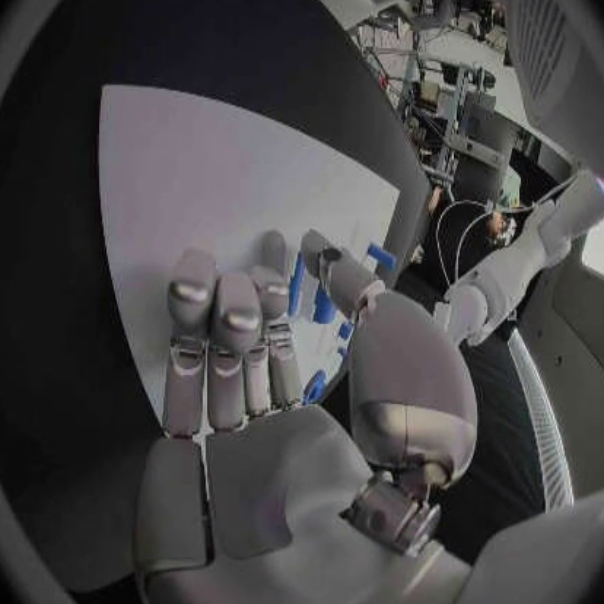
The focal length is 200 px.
Guess how far the spot at (299, 104) is from the lens. I need it in centimeters.
Answer: 10cm
Where along the depth axis is the spot at (396, 242), counting from the camera? I need it in centimeters.
Answer: 44cm
How far off is the spot at (298, 78) from whoever took this picture? I need it in centimeters.
Answer: 9cm
